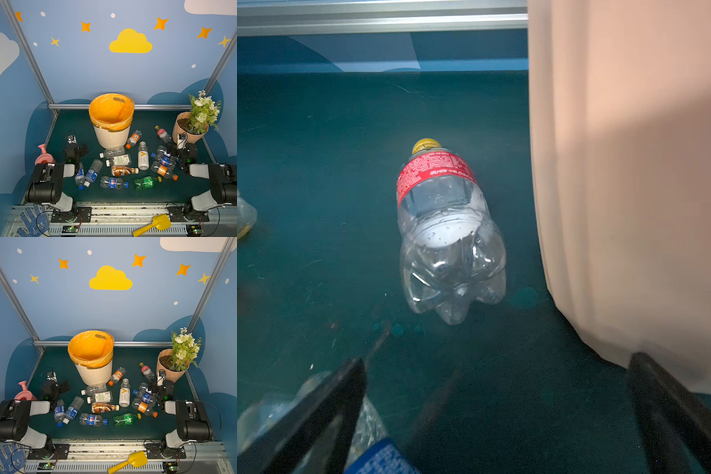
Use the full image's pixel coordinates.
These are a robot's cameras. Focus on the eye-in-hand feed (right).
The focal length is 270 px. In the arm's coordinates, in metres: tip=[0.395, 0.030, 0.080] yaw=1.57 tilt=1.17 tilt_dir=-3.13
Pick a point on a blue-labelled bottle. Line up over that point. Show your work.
Blue-labelled bottle: at (377, 455)
Going straight down, the gripper lands at: (487, 401)
Offset right in the picture ≈ -0.041 m
Offset up in the picture ≈ -0.021 m
Picture right, in the arm's axes = (cos(yaw), sin(yaw)) = (cos(1.57), sin(1.57)) = (0.001, 1.000)
Picture up, in the arm's axes = (-sin(yaw), cos(yaw)) = (-1.000, 0.001)
Move = offset right × picture right + offset up × picture up = -0.041 × (0.001, 1.000) + (-0.021) × (-1.000, 0.001) = (0.021, -0.041) m
New position = tip + move = (0.395, 0.030) + (0.021, -0.041) = (0.416, -0.011) m
Distance to move = √(0.021² + (-0.041)²) = 0.046 m
Lined up before the move (within 0.02 m)? 0.046 ≥ 0.02, so no
